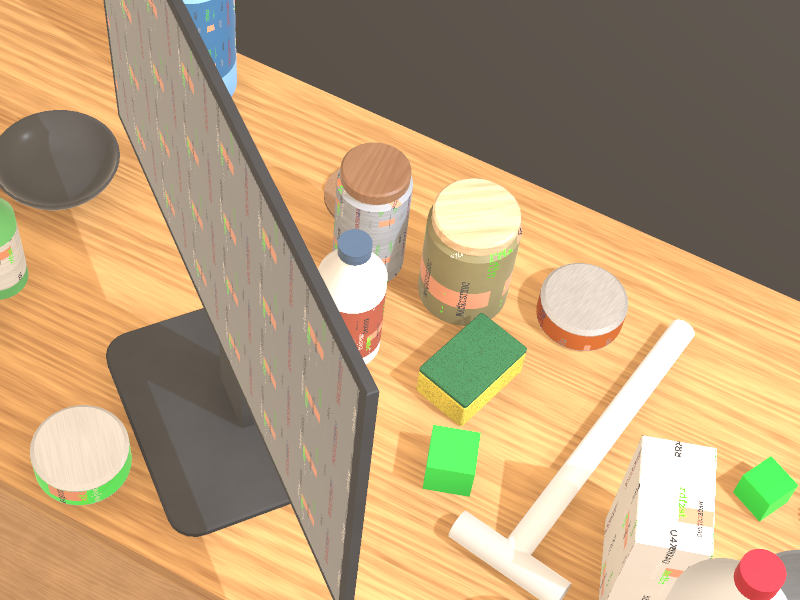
the jar at (375, 200) camera distance	1.29 metres
viewer distance to the can at (81, 455)	1.24 metres
sensor-to-surface at (102, 81) distance	1.53 metres
the cube at (765, 488) distance from viewpoint	1.27 metres
the block at (451, 460) depth value	1.25 metres
